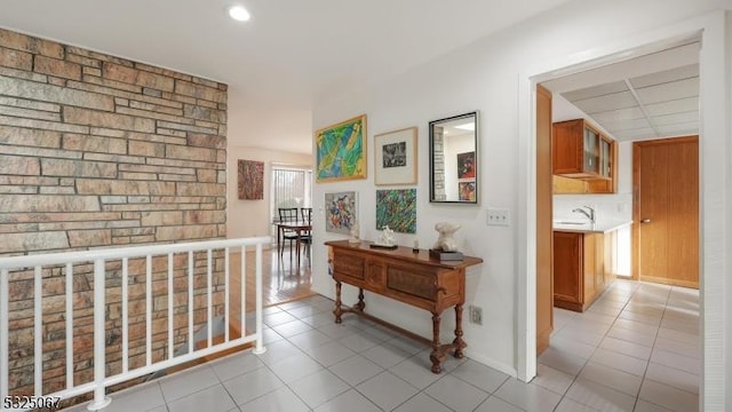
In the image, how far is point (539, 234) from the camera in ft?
7.84

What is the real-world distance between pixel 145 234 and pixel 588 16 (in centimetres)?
366

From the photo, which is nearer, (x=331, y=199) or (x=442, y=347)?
(x=442, y=347)

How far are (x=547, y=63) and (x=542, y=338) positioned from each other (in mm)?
2070

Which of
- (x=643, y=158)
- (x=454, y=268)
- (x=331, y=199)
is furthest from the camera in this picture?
(x=643, y=158)

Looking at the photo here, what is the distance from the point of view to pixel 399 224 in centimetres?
292

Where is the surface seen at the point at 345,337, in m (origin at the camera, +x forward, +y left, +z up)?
(2.76, 0.18, -1.17)

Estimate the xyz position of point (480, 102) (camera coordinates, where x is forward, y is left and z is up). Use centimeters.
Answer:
(229, -85, 76)

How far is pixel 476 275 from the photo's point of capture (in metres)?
2.34

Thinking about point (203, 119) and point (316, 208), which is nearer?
point (203, 119)

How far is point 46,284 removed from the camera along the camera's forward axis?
92.0 inches

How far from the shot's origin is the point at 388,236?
8.91 ft

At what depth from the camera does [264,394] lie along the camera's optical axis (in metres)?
1.95

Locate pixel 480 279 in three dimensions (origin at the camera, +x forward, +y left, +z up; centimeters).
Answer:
(231, -86, -55)

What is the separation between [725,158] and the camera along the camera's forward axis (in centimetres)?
140

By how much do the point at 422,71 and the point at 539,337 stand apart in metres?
2.40

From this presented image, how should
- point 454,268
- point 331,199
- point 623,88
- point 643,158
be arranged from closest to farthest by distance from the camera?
point 454,268, point 623,88, point 331,199, point 643,158

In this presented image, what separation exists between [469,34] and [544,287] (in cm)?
206

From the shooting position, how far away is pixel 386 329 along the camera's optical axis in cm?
294

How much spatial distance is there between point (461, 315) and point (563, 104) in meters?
2.41

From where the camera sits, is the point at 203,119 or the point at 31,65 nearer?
the point at 31,65

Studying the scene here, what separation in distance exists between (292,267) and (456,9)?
4684mm

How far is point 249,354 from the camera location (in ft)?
8.02
